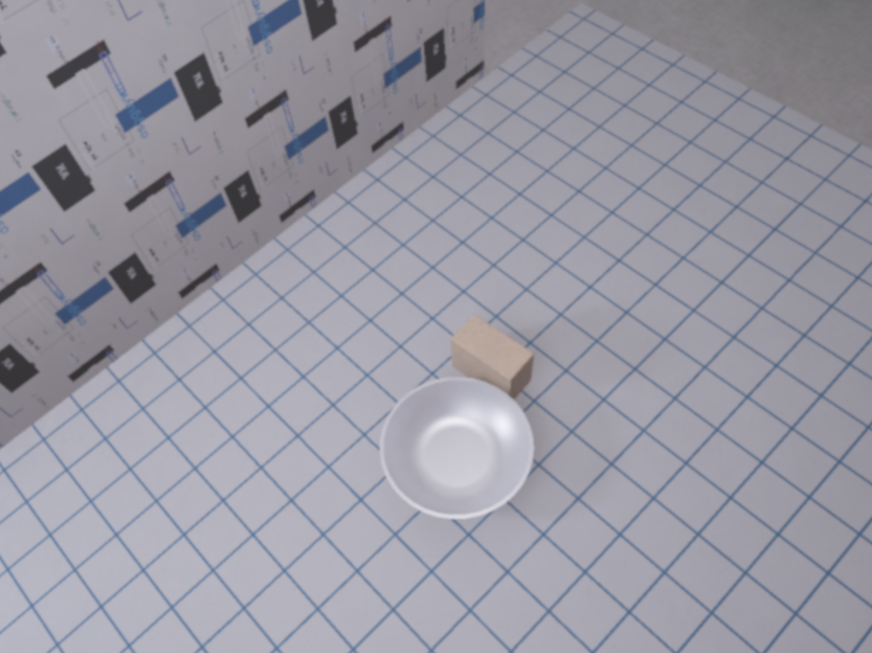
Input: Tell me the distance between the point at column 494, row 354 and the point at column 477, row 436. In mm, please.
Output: 78
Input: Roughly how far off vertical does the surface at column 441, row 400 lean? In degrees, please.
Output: 44
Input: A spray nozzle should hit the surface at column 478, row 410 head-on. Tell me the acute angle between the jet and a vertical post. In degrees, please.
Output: 39
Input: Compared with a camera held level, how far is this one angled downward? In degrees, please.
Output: 58
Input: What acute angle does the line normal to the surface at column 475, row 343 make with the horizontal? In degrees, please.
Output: 89
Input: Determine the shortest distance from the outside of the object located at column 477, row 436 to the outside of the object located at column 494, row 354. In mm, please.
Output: 4
